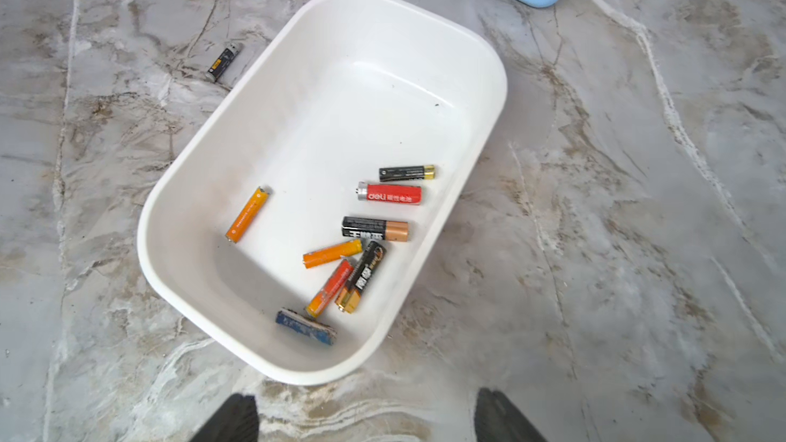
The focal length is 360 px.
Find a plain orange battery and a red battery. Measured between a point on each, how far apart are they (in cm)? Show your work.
Plain orange battery: pixel (341, 275), depth ≈ 25.5 cm
Red battery: pixel (369, 192), depth ≈ 27.6 cm
Difference across the image ≈ 5.9 cm
Depth difference = 27.6 - 25.5 = 2.1 cm
Distance = sqrt(difference across the image^2 + depth difference^2) = sqrt(5.9^2 + 2.1^2) = 6.3 cm
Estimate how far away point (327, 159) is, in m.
0.30
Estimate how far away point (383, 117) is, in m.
0.31
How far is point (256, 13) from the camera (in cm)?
36.1
